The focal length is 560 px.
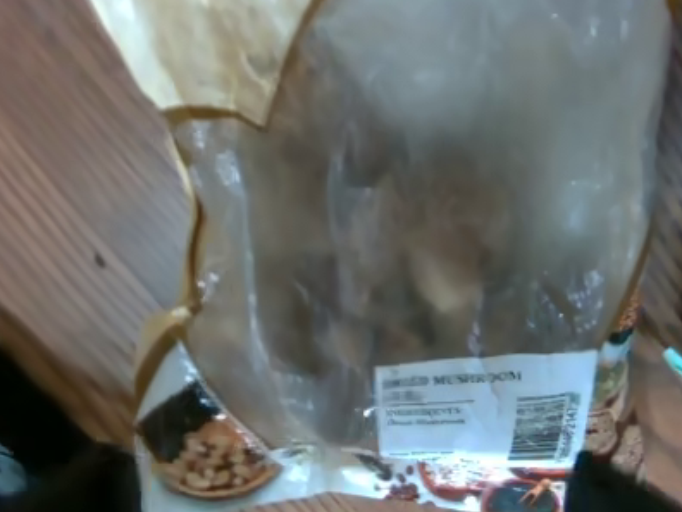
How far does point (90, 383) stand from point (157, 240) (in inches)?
3.08

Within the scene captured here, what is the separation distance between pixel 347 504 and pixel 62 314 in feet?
0.42

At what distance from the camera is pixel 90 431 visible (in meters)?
0.23

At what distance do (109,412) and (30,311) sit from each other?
50 millimetres

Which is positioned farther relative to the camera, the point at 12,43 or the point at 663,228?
the point at 12,43

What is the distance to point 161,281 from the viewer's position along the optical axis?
18.7 centimetres

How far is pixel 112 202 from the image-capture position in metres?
0.18

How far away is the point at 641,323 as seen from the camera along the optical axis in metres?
0.14

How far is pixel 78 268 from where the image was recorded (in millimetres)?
196

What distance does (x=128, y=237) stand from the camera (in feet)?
0.60

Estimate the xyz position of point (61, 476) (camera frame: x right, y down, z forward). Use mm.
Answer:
(-39, 31, 77)

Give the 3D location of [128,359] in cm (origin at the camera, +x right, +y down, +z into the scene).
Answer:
(-7.9, 3.9, 20.7)

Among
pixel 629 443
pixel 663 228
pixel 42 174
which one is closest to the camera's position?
pixel 663 228

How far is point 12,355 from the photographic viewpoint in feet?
0.74

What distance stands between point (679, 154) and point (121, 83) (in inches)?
5.78

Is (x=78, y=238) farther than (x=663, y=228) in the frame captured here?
Yes

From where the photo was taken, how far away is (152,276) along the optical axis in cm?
18.8

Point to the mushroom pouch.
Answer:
[415,262]
